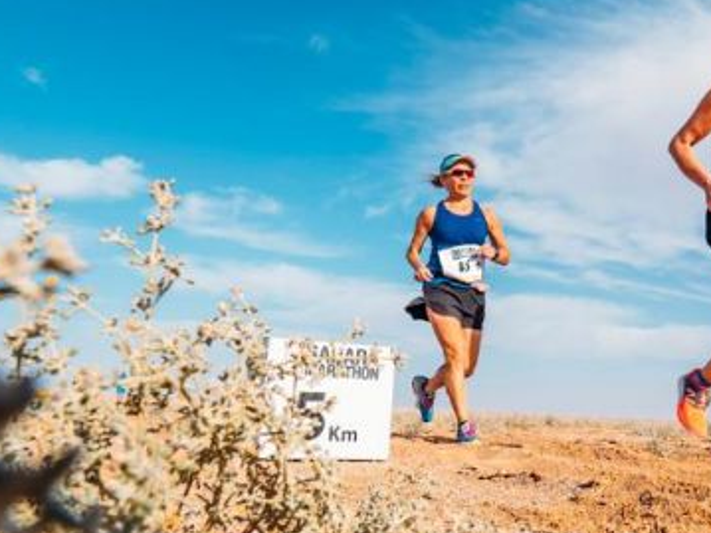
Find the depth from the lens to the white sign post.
Around 4.79 m.
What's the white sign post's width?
Around 0.55 m.
